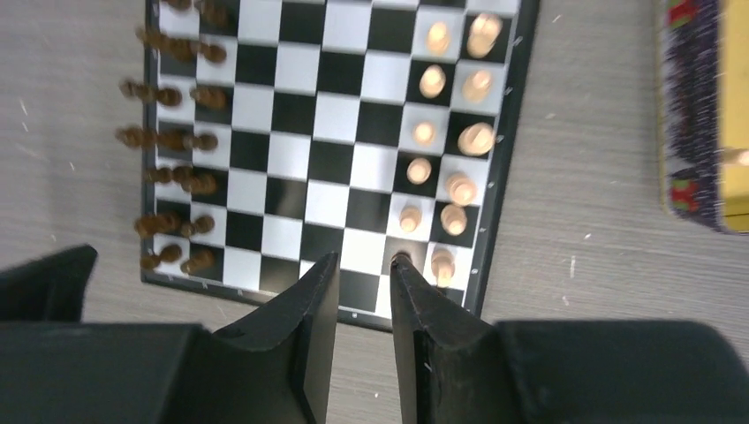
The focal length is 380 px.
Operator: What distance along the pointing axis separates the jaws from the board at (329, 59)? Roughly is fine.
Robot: Around 7 inches.
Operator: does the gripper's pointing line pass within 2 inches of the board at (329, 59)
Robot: Yes.
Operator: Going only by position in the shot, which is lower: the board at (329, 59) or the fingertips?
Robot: The fingertips.
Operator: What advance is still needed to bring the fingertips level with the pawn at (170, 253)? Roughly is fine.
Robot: Around 4 inches.
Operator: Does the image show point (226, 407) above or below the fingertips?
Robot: Below.
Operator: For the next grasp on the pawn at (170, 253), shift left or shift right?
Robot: Left.
